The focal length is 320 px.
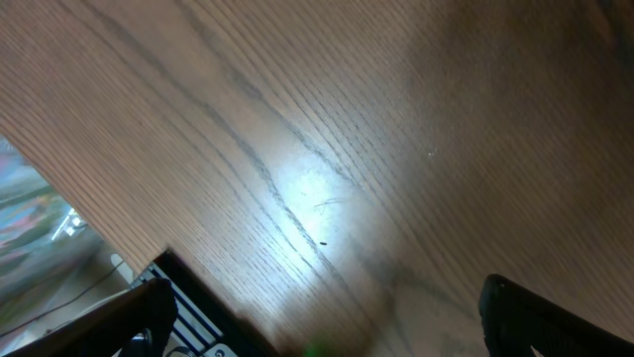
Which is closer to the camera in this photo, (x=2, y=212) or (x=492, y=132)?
(x=492, y=132)

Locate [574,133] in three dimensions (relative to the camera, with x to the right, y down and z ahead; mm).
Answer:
(171, -31, 213)

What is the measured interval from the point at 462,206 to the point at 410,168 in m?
0.050

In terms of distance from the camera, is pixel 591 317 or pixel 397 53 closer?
pixel 397 53

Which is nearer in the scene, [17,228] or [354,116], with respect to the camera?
[354,116]

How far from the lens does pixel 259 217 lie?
0.974 ft

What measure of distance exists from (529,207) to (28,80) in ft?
1.530

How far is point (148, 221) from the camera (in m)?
0.333

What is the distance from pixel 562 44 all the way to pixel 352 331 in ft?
0.934

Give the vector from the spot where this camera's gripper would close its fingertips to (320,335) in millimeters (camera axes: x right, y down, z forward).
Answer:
(2, 123, 227)

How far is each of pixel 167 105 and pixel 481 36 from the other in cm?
25.5

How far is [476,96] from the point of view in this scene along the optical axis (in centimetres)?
22.1

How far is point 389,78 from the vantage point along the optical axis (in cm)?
23.2

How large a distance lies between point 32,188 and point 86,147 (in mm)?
696

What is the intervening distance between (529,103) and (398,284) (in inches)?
6.82

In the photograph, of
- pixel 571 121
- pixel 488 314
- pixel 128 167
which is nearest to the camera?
pixel 488 314

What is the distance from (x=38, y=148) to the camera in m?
0.340

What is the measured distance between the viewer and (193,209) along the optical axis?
0.313m

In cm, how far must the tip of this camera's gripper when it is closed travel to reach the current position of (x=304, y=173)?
18.1

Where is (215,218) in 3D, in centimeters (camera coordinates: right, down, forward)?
(-10.0, 3.8, 31.0)

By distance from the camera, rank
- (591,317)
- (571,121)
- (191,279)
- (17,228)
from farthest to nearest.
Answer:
(17,228) > (191,279) > (591,317) > (571,121)

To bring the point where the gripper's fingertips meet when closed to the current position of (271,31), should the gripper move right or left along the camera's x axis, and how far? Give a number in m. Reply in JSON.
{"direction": "left", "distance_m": 0.035}

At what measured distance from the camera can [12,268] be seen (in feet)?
3.733

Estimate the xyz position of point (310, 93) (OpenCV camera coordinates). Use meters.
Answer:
(-0.007, -0.066, 0.250)

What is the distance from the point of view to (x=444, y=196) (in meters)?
0.248

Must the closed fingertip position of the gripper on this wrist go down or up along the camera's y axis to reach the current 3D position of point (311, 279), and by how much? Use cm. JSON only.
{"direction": "down", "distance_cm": 6.0}

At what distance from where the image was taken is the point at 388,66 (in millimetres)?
230
